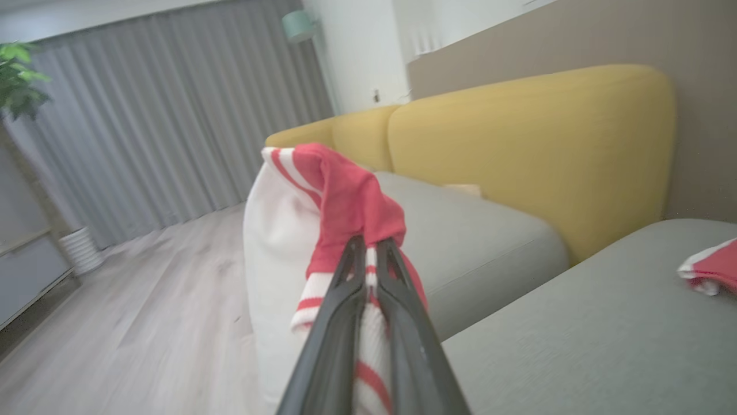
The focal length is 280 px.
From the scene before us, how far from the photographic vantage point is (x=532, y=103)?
0.743m

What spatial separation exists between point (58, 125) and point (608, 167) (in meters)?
4.313

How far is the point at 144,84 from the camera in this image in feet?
9.336

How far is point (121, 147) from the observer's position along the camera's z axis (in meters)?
2.921

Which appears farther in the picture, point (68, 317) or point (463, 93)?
point (68, 317)

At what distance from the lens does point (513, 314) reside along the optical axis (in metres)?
0.457

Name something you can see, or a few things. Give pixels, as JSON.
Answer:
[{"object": "garment", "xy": [345, 196]}]

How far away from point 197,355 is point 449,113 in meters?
1.374

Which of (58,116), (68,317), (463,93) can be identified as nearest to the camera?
(463,93)

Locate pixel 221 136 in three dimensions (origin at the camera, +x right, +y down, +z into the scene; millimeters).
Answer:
(-1707, -969, 3231)

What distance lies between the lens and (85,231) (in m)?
2.438

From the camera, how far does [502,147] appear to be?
0.857m

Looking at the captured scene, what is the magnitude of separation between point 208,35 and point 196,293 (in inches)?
111.90

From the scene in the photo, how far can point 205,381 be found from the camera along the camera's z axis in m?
0.973

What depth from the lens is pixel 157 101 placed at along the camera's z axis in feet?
9.590

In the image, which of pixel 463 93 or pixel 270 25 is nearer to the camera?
pixel 463 93

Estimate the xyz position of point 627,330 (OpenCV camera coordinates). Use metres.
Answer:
(0.342, 0.147, 0.356)

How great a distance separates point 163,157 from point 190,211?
0.659m
